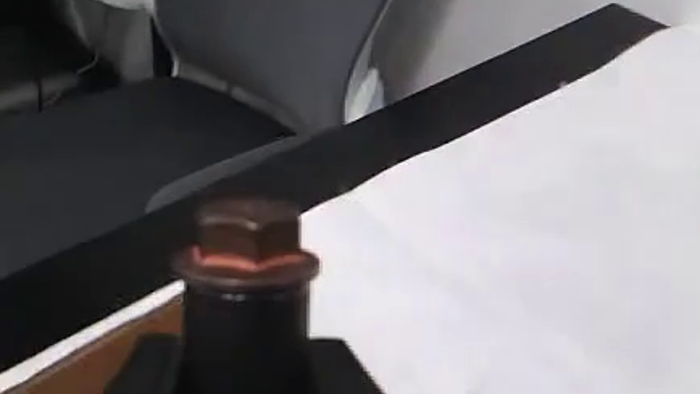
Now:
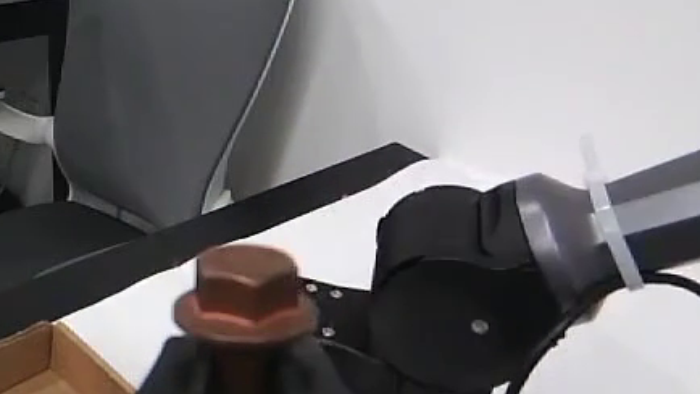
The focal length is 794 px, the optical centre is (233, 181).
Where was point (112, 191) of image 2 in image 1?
[225, 67]
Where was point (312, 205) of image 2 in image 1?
[514, 99]
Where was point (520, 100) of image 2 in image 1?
out of view
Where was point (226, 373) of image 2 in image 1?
on the gripper
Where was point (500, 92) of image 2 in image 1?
out of view
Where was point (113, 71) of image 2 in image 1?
out of view
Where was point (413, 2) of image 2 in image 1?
out of view
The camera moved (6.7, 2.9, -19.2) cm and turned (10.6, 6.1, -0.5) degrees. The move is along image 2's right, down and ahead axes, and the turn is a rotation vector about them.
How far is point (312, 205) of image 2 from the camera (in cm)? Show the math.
In image 1: (514, 99)
Lens distortion: small
With the camera's turn undone = (514, 99) rotated by (-10.6, -6.1, 0.5) degrees = (421, 249)
Disparity in x = 421 − 312 = 109 px
Pixels from centre = 421 − 233 = 188 px
Depth = (focal length × move right − pixels from centre × move ahead) / disparity = (794 × 6.7 − 188 × (-19.2)) / 109 = (5319.8 − (-3609.6)) / 109 = 8929.4 / 109 = 81.9 cm
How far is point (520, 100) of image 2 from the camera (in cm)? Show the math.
In image 1: out of view, so can't triangulate
Depth ≈ 85.7 cm
